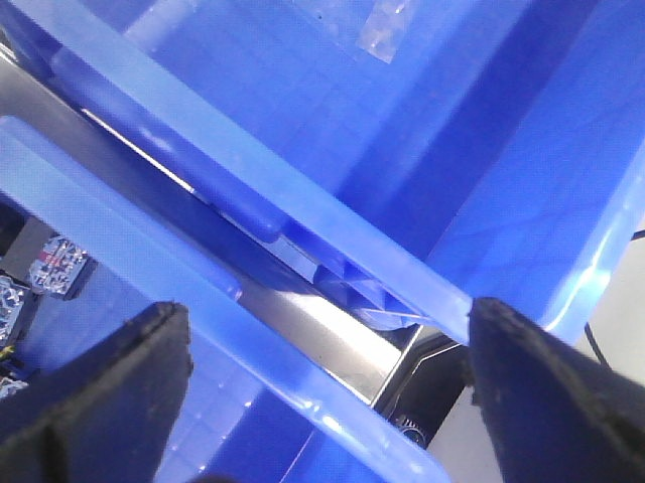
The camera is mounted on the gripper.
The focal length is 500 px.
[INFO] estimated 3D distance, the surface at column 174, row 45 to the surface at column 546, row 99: 25.9 centimetres
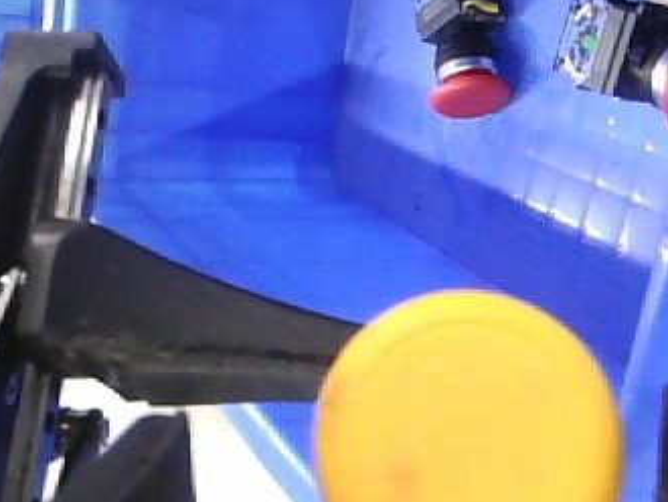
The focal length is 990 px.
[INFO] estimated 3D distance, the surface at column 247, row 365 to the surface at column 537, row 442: 6.6 centimetres
